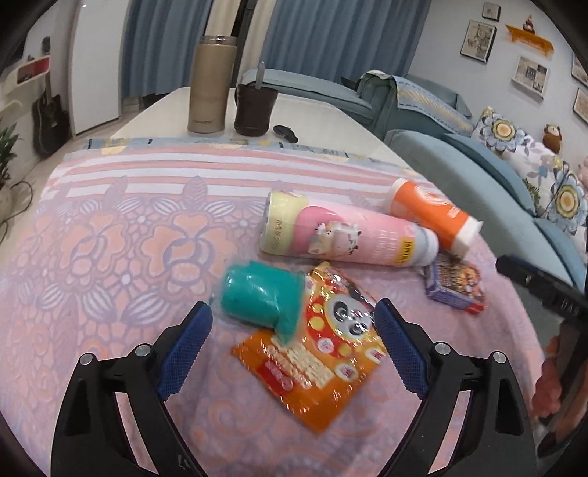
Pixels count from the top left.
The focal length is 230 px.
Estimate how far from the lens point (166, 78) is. around 137.9cm
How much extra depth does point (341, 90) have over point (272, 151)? around 86.6cm
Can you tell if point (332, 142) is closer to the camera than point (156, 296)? no
